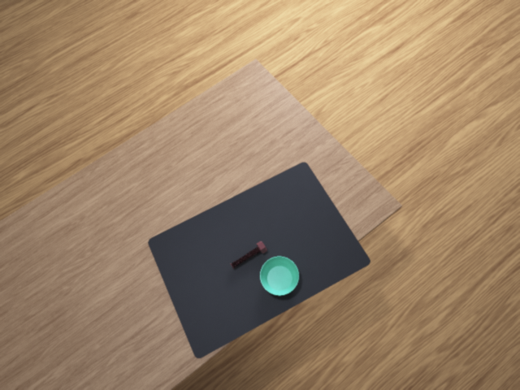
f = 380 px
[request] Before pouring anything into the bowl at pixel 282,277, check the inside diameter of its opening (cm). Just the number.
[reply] 10.5
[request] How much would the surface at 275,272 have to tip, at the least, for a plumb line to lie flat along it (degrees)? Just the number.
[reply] 89
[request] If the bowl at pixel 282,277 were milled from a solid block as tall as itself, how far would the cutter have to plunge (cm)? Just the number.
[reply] 4.1
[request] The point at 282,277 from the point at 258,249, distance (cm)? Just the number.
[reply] 10.6
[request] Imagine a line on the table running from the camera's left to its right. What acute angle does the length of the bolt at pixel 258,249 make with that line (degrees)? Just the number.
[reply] 32
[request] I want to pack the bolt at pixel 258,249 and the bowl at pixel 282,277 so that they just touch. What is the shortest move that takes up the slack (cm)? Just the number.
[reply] 3.8
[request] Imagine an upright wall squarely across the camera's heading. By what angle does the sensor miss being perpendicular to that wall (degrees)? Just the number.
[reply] 23
